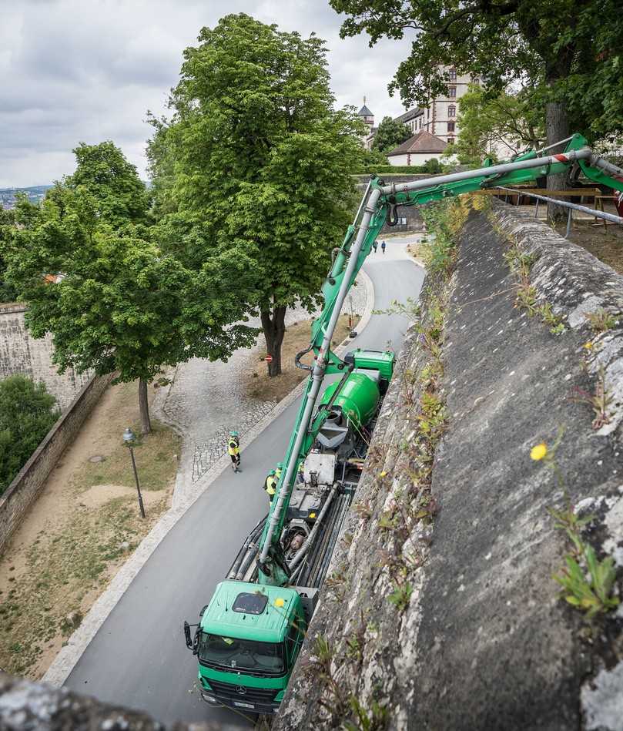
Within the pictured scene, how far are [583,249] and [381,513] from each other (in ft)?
13.3

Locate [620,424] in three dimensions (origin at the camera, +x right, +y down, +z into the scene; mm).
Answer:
(1766, 335, 2756)

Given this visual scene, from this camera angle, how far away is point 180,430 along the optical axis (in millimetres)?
18781

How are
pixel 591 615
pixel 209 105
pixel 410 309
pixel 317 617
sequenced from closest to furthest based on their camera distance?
pixel 591 615, pixel 317 617, pixel 410 309, pixel 209 105

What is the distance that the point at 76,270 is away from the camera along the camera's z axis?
15.1 meters

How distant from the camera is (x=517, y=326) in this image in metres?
4.79

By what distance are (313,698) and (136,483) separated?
39.3ft

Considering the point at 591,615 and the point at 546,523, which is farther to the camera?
the point at 546,523

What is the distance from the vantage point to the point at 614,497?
2.38 metres

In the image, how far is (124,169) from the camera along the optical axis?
21844mm

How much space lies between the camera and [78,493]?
15.4 meters

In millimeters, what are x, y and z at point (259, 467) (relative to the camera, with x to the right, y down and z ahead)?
(-1673, 3321, 15625)

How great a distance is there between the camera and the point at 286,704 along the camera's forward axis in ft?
11.4

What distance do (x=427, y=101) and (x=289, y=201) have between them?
5.65 m

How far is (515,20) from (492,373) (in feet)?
44.7

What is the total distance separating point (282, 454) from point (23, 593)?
7.97 m

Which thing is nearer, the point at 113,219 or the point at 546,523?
the point at 546,523

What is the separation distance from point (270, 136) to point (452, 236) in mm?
9823

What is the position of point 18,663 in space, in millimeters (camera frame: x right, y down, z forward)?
(-5831, 5938, 9602)

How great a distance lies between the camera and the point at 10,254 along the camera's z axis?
15.2m

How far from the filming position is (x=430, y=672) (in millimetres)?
2477

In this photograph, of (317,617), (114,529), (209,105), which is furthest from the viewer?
(209,105)
